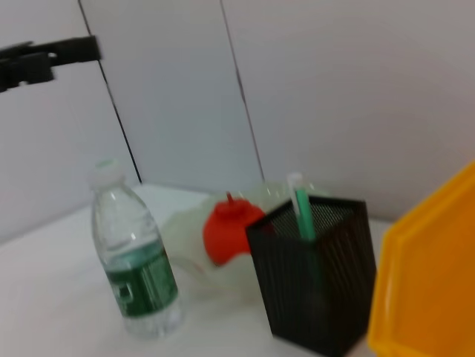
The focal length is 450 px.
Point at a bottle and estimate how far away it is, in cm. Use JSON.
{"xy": [126, 234], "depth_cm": 40.7}
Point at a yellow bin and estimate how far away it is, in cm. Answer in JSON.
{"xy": [423, 312], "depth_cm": 29.7}
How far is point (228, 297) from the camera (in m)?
0.476
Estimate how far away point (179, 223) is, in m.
0.573
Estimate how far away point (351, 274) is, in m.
0.349
